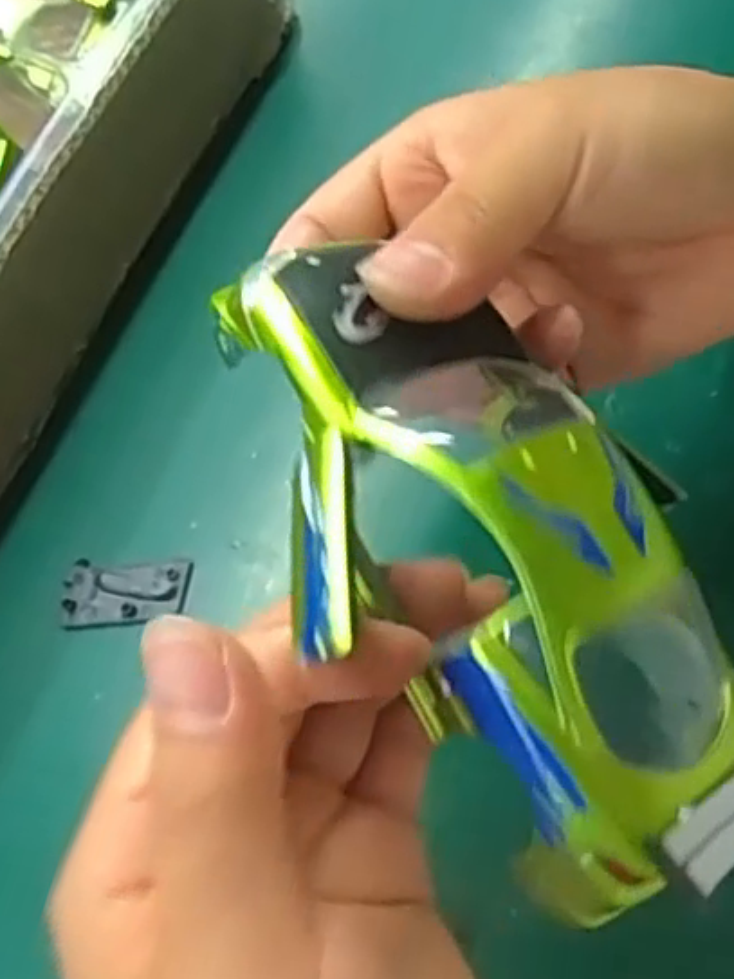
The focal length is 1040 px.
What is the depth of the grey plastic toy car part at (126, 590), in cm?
28.3
